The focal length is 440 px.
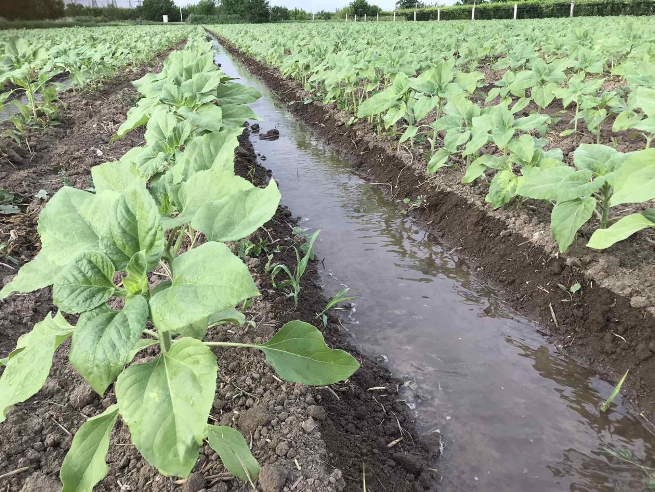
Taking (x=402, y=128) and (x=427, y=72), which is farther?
(x=402, y=128)

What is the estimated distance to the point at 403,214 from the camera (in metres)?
4.61

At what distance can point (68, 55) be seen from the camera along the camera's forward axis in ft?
28.0

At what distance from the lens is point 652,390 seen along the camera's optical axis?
7.58ft

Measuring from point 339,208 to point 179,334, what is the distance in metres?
3.49

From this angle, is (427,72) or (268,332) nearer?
(268,332)

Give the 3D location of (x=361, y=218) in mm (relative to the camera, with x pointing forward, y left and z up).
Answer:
(4574, -345, 284)

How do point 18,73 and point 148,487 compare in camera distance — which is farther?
point 18,73

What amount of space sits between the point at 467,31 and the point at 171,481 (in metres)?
16.9

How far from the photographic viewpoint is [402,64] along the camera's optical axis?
19.0 ft

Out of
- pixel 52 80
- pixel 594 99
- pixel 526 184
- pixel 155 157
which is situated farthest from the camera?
pixel 52 80

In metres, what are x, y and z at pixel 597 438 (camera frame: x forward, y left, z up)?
(2.18, -1.32, -0.94)

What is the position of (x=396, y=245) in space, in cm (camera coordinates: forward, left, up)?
(404, -63, 0)

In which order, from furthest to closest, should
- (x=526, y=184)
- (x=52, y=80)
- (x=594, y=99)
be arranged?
(x=52, y=80) → (x=594, y=99) → (x=526, y=184)

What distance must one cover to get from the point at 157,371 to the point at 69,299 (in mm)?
298

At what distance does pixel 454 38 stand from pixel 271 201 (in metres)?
12.2

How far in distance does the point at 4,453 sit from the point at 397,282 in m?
2.57

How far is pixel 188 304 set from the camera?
1.07 m

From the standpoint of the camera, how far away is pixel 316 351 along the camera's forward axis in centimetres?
156

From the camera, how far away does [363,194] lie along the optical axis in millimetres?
5141

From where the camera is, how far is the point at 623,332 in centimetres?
259

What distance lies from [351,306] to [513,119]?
1.96 meters

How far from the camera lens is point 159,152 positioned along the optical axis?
235cm
